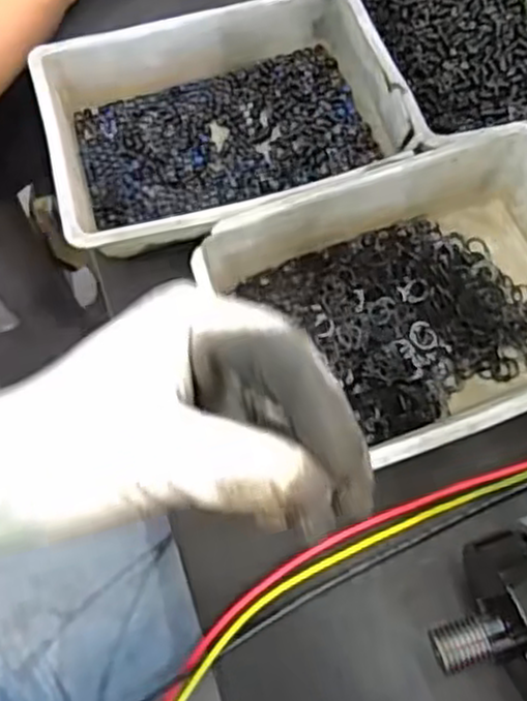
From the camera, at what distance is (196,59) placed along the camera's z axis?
478 mm

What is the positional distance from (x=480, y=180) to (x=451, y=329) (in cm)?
9.0

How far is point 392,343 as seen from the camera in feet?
1.377

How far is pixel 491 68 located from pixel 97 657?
45.0 cm

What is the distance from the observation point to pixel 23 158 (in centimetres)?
69.0

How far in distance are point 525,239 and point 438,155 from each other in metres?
0.080

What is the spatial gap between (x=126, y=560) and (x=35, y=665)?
0.077 m

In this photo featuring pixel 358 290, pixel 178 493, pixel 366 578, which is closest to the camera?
pixel 178 493

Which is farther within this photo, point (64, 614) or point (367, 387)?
point (64, 614)

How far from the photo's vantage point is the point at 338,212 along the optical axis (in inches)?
16.41

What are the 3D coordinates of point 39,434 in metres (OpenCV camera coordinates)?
(-0.078, 0.027, 0.274)

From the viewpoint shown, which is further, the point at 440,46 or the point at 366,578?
the point at 440,46

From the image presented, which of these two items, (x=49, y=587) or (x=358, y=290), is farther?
(x=49, y=587)

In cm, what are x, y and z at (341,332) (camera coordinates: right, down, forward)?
(4.2, -1.2, 42.2)

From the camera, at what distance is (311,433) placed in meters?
0.230

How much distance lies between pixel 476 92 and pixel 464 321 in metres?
0.155

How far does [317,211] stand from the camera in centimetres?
40.9

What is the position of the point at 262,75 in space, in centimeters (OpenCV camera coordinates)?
(0.0, -18.4, 48.8)

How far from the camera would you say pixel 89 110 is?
0.478 meters

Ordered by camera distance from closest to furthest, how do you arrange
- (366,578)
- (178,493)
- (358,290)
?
(178,493) → (366,578) → (358,290)

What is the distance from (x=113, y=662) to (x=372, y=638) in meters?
0.209

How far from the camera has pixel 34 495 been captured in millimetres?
265

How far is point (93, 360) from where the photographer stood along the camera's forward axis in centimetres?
27.4
